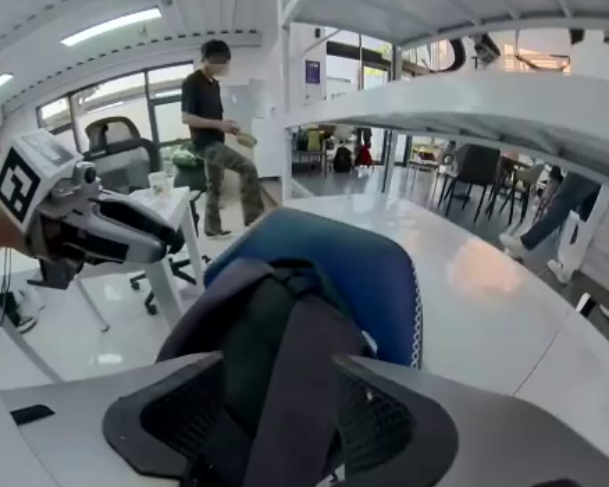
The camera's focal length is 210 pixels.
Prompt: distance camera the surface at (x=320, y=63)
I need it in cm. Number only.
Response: 346.4

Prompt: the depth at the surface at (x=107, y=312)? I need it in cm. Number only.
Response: 106.0

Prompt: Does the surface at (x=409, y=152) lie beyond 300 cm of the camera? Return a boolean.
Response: True

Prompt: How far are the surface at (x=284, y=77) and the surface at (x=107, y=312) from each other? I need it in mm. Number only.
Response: 1789

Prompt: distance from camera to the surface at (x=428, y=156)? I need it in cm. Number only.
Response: 512.4

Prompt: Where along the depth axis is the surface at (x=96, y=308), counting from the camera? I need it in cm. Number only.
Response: 87.9

